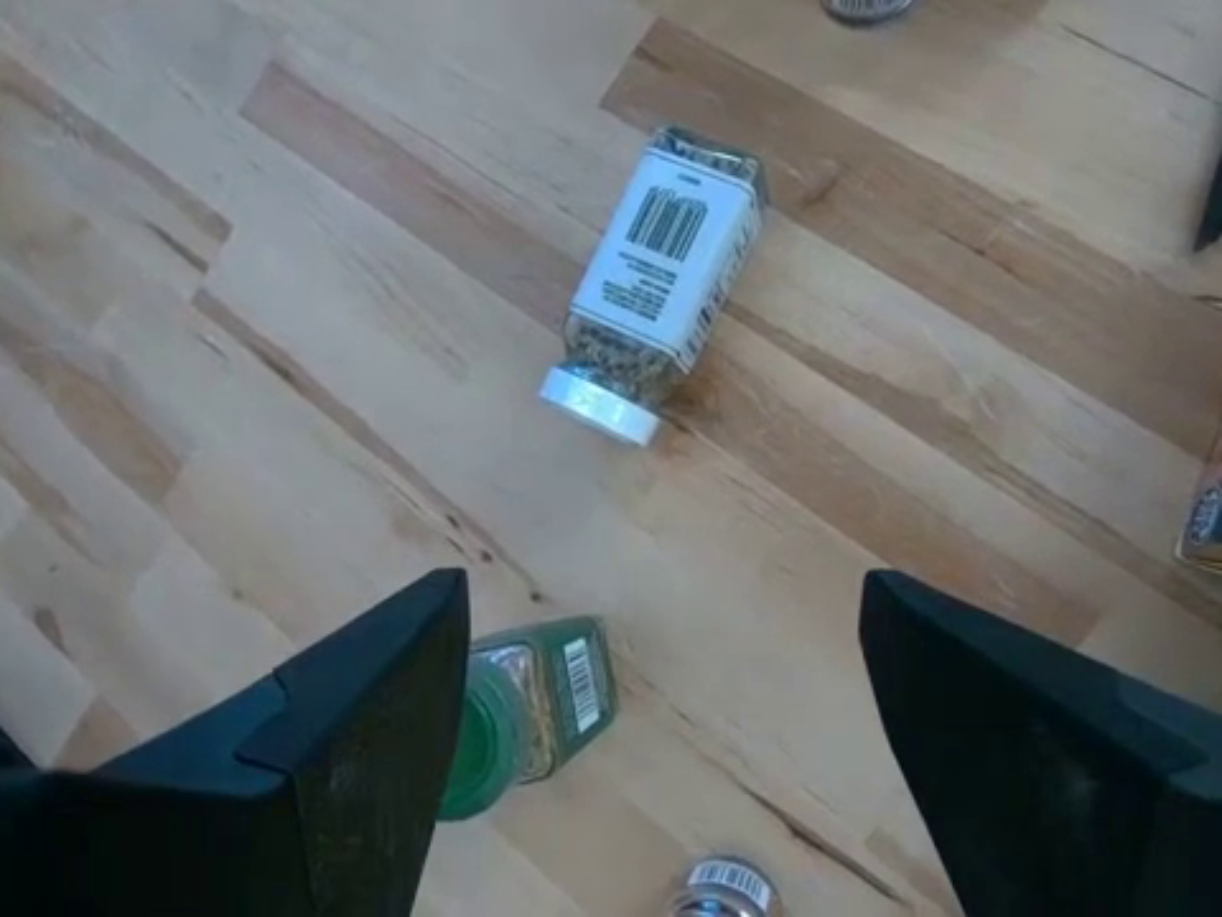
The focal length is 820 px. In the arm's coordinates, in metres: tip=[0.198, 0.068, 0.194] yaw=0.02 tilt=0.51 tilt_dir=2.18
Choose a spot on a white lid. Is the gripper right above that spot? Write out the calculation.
White lid: pixel (604, 408)
Spot straight below the gripper: (789, 543)
Error right in the image ≈ -0.059 m
Error up in the image ≈ 0.047 m
Image right, in the arm's axes = (cos(yaw), sin(yaw)) = (cos(0.02), sin(0.02)) = (1.000, 0.020)
Image up, in the arm's axes = (-sin(yaw), cos(yaw)) = (-0.020, 1.000)
Move = error right × image right + error up × image up = -0.059 × (1.000, 0.020) + 0.047 × (-0.020, 1.000) = (-0.060, 0.046) m
New position = tip + move = (0.198, 0.068) + (-0.060, 0.046) = (0.138, 0.114) m
Distance to move = √((-0.060)² + 0.046²) = 0.076 m
Lined up (within 0.02 m)? 0.076 ≥ 0.02, so no
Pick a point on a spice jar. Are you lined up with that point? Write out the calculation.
Spice jar: pixel (675, 243)
Spot straight below the gripper: (789, 543)
Error right in the image ≈ -0.034 m
Error up in the image ≈ 0.104 m
Image right, in the arm's axes = (cos(yaw), sin(yaw)) = (cos(0.02), sin(0.02)) = (1.000, 0.020)
Image up, in the arm's axes = (-sin(yaw), cos(yaw)) = (-0.020, 1.000)
Move = error right × image right + error up × image up = -0.034 × (1.000, 0.020) + 0.104 × (-0.020, 1.000) = (-0.036, 0.103) m
New position = tip + move = (0.198, 0.068) + (-0.036, 0.103) = (0.162, 0.171) m
Distance to move = √((-0.036)² + 0.103²) = 0.109 m
Lined up (within 0.02 m)? 0.109 ≥ 0.02, so no
